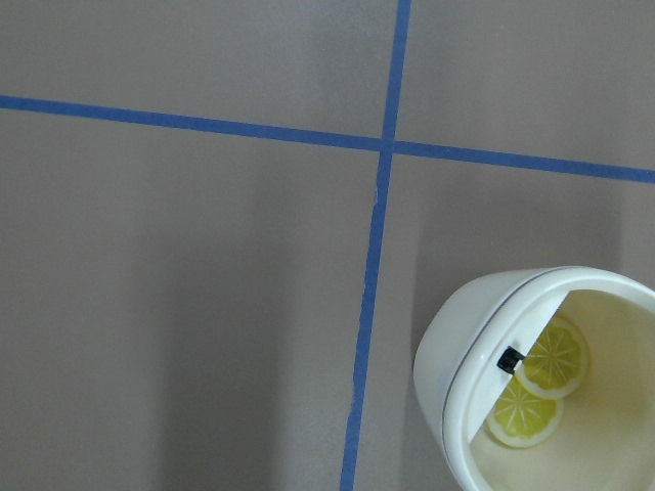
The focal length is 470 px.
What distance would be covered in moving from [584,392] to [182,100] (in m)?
0.373

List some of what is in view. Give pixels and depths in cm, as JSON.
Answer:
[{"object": "cream bowl", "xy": [542, 380], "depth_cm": 34.6}]

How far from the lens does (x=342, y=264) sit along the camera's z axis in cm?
36.3

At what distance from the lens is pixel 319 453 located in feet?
1.173

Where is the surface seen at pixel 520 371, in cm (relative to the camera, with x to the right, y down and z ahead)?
(14.0, 9.3, 34.5)

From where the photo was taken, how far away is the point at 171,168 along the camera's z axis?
1.203ft

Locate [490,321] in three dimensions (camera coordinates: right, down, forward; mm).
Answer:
(79, 38, 231)

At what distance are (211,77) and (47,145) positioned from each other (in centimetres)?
13.8

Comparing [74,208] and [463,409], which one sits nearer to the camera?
[463,409]

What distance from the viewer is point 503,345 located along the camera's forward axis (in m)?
0.228

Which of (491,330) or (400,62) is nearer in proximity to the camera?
(491,330)

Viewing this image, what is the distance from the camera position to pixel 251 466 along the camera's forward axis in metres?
0.357

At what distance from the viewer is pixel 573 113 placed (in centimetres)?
36.8

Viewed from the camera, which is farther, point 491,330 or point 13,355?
point 13,355

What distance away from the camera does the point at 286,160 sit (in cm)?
36.6

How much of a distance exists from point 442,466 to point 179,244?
0.858ft

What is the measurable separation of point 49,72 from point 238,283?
0.224 metres

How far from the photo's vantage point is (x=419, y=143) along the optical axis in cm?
36.7
